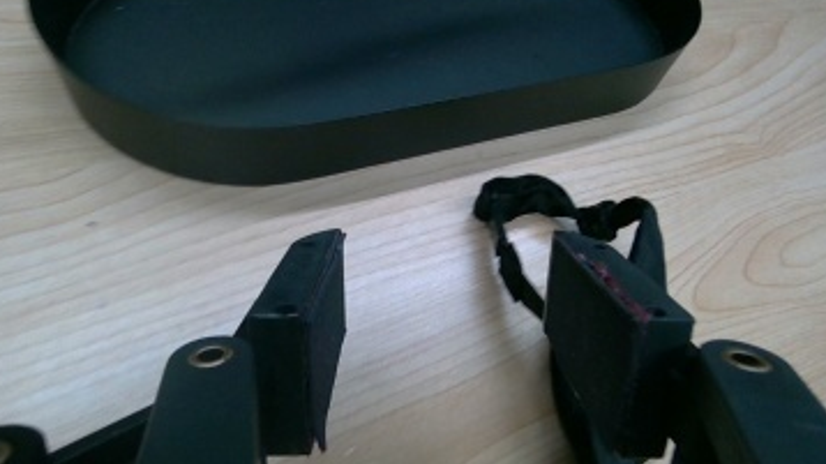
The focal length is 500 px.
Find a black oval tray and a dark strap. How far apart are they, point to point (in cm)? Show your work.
Black oval tray: pixel (257, 75), depth: about 21.1 cm
Dark strap: pixel (513, 197), depth: about 18.0 cm
Offset across the image: about 11.5 cm
Depth offset = 21.1 - 18.0 = 3.1 cm
Total distance = sqrt(offset across the image^2 + depth offset^2) = sqrt(11.5^2 + 3.1^2) = 11.9 cm
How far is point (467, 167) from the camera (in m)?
0.203
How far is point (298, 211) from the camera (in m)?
0.179
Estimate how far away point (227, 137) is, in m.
0.159
